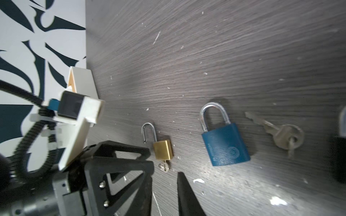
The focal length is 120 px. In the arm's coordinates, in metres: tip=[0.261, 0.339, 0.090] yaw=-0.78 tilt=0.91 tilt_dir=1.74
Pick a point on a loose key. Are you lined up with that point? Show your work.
Loose key: at (277, 134)
Spot straight below the gripper: (208, 154)
Error right in the picture: about 0.062 m
Error up in the picture: about 0.030 m
Picture right, in the arm's axes = (cos(yaw), sin(yaw)) = (cos(-0.78), sin(-0.78)) = (0.711, -0.703)
Picture up, in the arm's axes = (-sin(yaw), cos(yaw)) = (0.703, 0.711)
Move = error right * picture right + error up * picture up = 0.062 * (0.711, -0.703) + 0.030 * (0.703, 0.711) = (0.065, -0.022) m
Target = tip + move = (0.261, 0.339) + (0.065, -0.022) = (0.326, 0.317) m
Length of the move = sqrt(0.065^2 + (-0.022)^2) = 0.069 m
Lined up (within 0.02 m)? 0.069 >= 0.02, so no
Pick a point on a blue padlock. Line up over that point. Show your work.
Blue padlock: at (224, 144)
Spot straight below the gripper: (208, 154)
Error right in the picture: about 0.023 m
Error up in the picture: about 0.018 m
Picture right, in the arm's axes = (cos(yaw), sin(yaw)) = (cos(-0.78), sin(-0.78)) = (0.711, -0.703)
Picture up, in the arm's axes = (-sin(yaw), cos(yaw)) = (0.703, 0.711)
Move = error right * picture right + error up * picture up = 0.023 * (0.711, -0.703) + 0.018 * (0.703, 0.711) = (0.029, -0.003) m
Target = tip + move = (0.261, 0.339) + (0.029, -0.003) = (0.290, 0.336) m
Length of the move = sqrt(0.029^2 + (-0.003)^2) = 0.029 m
Lined up to begin with (within 0.02 m)? 0.029 >= 0.02, so no
